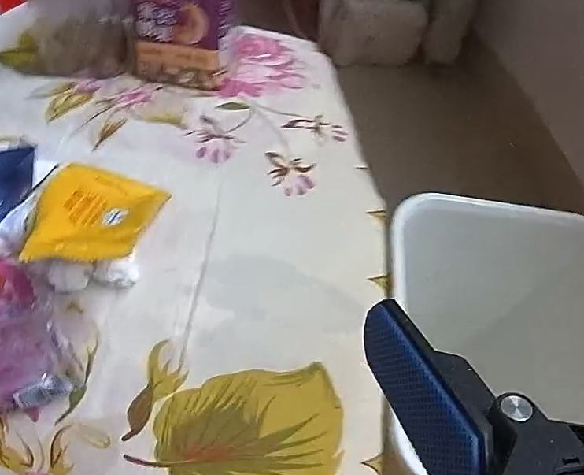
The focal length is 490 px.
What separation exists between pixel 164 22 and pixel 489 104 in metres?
0.779

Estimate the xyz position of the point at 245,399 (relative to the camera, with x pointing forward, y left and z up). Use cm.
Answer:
(26.7, 2.3, -9.3)

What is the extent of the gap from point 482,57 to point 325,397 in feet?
3.030

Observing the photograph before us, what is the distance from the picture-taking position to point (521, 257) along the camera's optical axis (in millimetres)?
422

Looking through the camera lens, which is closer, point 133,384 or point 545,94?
point 133,384

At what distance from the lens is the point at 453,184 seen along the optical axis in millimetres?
791

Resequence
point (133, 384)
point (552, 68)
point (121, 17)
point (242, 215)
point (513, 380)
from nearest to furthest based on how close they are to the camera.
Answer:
point (133, 384), point (242, 215), point (121, 17), point (513, 380), point (552, 68)

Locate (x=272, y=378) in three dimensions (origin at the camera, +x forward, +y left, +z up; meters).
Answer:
(0.278, 0.008, -0.082)

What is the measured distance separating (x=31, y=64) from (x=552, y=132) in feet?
2.705

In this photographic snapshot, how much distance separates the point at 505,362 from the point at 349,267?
0.284m

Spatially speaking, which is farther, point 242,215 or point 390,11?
point 390,11

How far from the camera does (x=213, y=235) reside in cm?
34.1

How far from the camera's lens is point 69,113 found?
1.357 ft

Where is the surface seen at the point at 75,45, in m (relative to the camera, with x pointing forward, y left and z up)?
(0.414, 0.207, 0.188)

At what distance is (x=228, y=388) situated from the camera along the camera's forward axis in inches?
10.63

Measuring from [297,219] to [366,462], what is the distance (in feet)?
0.593

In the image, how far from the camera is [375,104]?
914 millimetres

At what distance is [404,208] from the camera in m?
0.371

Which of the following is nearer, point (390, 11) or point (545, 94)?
point (545, 94)

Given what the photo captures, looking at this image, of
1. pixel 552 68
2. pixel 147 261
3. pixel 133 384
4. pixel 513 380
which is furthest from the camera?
pixel 552 68

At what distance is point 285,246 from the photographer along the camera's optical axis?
0.341 metres

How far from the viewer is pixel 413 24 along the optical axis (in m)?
0.915

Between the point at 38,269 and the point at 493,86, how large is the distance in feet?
3.082
